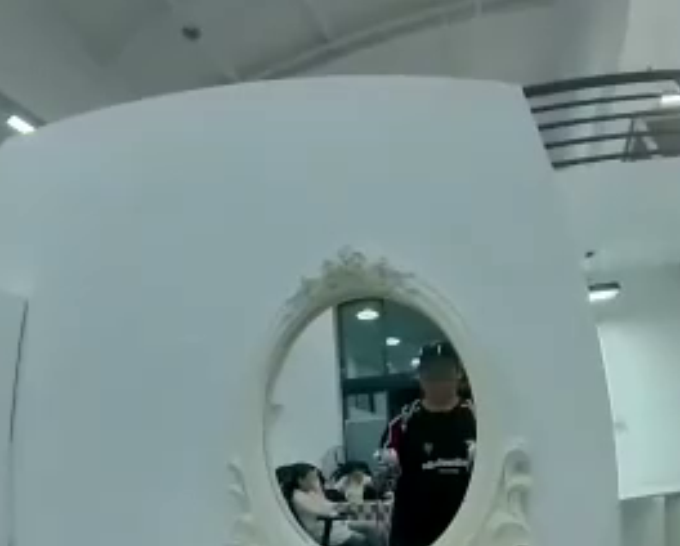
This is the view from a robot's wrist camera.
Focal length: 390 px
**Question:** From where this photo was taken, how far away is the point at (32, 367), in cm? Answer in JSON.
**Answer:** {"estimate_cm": 126.1}

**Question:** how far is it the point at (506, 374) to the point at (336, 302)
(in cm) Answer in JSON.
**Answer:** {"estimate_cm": 38.3}

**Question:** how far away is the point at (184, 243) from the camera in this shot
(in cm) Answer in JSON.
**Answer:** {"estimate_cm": 110.6}

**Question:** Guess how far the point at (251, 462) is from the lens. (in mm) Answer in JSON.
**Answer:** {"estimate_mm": 750}

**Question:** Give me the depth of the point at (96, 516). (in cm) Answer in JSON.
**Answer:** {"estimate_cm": 86.2}

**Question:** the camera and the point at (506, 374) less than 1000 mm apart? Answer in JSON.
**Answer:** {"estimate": true}

